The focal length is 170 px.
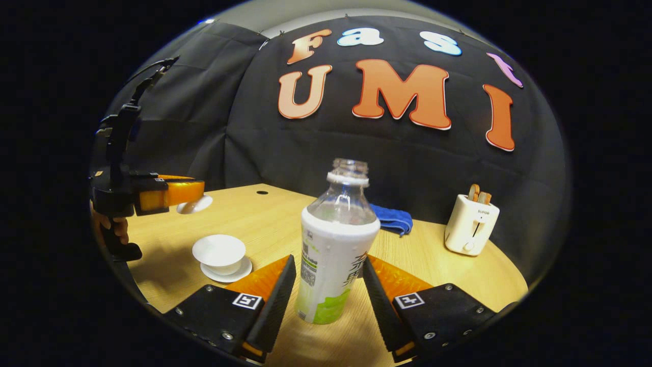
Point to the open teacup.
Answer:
(220, 252)

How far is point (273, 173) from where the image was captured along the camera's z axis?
2.268 feet

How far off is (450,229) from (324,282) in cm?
40.6

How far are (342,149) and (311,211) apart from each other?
451mm

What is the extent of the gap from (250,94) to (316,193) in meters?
0.692

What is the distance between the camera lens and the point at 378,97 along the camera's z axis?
1.349 feet

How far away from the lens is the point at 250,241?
0.973 ft

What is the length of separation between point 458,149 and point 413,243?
0.327 metres

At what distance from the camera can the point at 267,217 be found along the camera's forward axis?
420mm

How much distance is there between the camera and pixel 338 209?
0.099m

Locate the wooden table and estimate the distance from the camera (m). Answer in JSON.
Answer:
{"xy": [254, 219], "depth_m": 0.399}

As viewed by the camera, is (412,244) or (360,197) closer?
(360,197)

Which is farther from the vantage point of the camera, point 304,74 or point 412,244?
point 304,74

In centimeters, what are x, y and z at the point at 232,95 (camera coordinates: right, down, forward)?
(-54.7, -60.6, 67.1)

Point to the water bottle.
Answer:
(333, 244)

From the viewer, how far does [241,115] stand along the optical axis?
2.234ft

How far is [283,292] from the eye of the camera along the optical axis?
0.092m

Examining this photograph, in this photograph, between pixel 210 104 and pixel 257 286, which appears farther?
pixel 210 104

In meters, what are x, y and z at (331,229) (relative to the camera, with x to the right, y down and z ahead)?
(0.003, 0.027, 0.090)

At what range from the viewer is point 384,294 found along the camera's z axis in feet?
0.249
